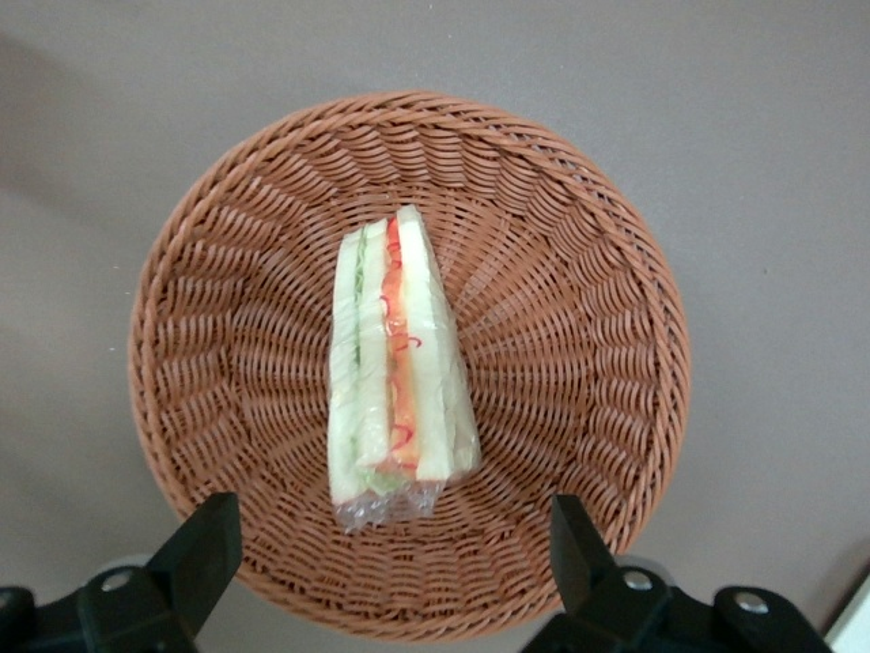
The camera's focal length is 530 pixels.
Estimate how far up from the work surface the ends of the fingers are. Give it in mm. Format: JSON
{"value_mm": 166}
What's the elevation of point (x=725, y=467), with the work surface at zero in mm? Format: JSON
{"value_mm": 0}
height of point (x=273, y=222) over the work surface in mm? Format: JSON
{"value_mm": 18}
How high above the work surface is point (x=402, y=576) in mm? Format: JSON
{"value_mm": 29}
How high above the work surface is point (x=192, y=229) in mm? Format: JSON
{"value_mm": 54}
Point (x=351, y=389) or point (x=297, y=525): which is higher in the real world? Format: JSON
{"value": "point (x=351, y=389)"}
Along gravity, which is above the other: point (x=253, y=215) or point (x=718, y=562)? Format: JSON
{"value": "point (x=253, y=215)"}
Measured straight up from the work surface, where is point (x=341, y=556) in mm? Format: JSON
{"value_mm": 26}
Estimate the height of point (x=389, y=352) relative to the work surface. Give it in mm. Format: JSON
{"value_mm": 96}
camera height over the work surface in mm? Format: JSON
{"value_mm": 319}
